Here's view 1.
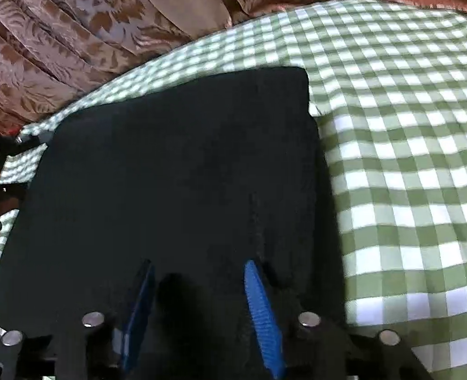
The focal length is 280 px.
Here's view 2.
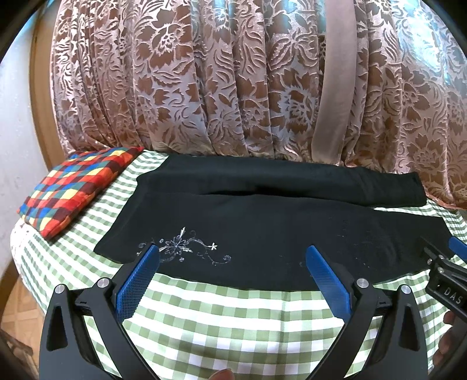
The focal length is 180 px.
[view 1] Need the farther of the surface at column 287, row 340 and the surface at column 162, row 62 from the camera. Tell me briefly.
I think the surface at column 162, row 62.
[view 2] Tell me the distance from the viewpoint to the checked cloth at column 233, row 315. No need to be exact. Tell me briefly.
The camera is 7 inches from the checked cloth at column 233, row 315.
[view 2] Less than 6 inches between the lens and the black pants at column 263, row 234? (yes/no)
no
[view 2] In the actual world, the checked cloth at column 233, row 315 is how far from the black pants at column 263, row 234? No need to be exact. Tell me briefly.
Looks like 5 inches.
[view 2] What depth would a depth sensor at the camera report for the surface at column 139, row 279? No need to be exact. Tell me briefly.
Close to 3 inches.
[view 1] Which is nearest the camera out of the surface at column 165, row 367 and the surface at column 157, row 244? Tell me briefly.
The surface at column 165, row 367, I think.
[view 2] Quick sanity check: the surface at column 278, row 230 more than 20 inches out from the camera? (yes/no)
no
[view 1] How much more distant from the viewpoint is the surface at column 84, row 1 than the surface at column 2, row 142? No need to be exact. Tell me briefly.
Roughly 5 inches farther from the camera.
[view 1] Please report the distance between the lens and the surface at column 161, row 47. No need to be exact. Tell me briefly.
Around 18 inches.
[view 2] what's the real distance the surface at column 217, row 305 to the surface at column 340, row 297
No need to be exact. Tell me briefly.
7 inches
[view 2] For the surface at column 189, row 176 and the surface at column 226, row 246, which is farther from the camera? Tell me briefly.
It's the surface at column 189, row 176.
